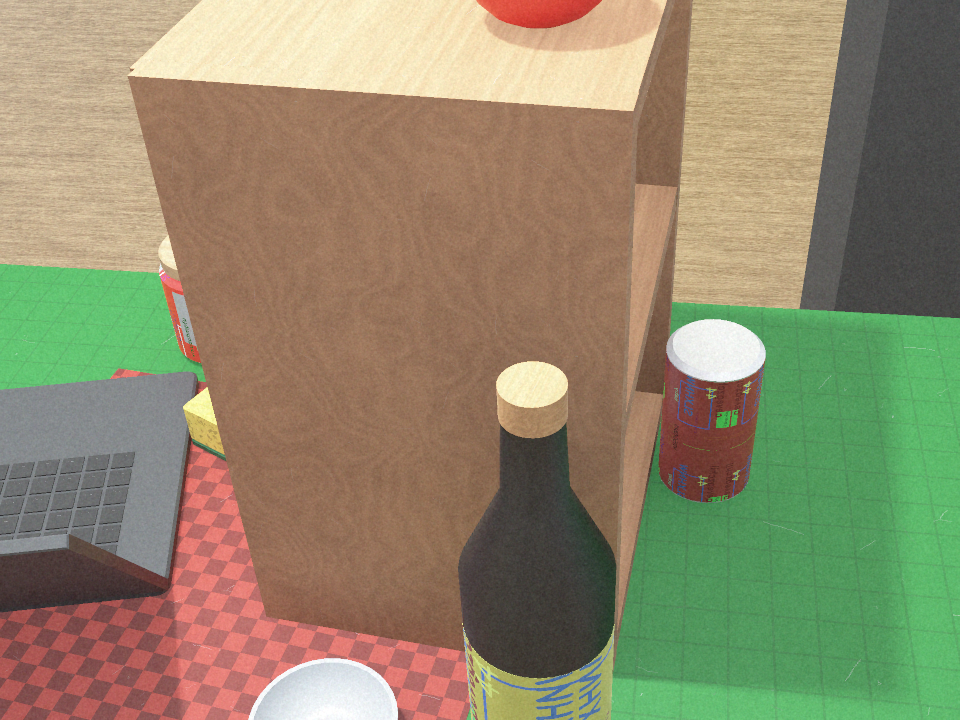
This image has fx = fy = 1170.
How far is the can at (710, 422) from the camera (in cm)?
84.4
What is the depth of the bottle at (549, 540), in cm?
55.1
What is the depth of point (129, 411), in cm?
93.3
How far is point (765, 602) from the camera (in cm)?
77.1
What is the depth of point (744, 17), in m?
3.761
